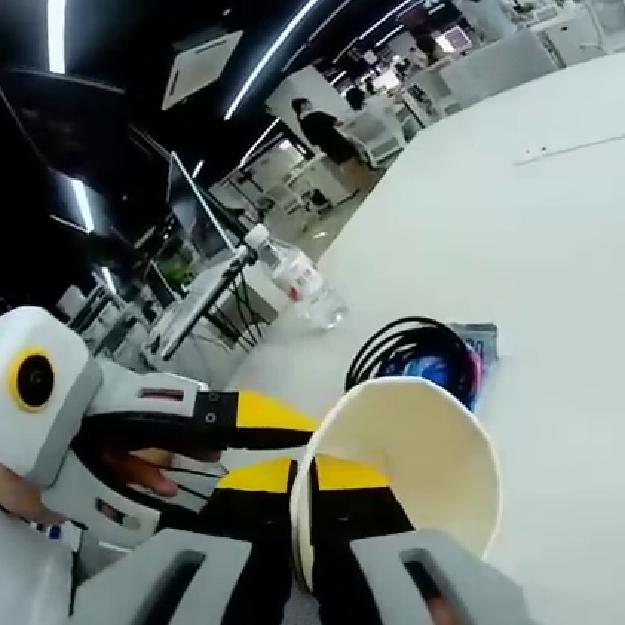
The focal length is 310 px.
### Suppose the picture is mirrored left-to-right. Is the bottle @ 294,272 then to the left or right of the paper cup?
right

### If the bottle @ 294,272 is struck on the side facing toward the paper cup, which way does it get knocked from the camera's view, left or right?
left

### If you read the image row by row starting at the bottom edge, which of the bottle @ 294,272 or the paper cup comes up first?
the paper cup

